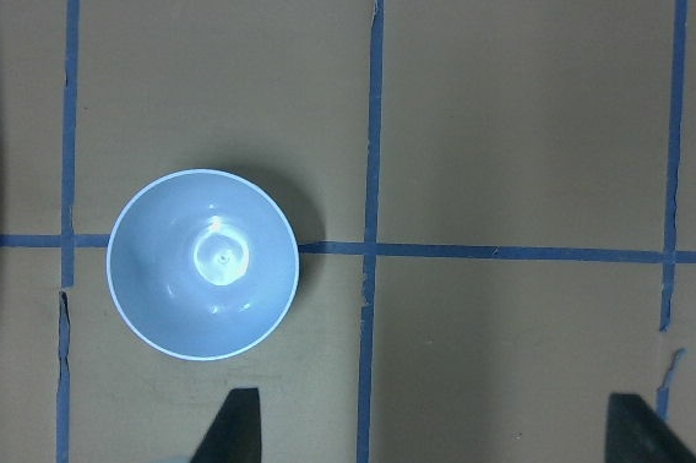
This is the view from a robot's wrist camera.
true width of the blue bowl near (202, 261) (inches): 5.3
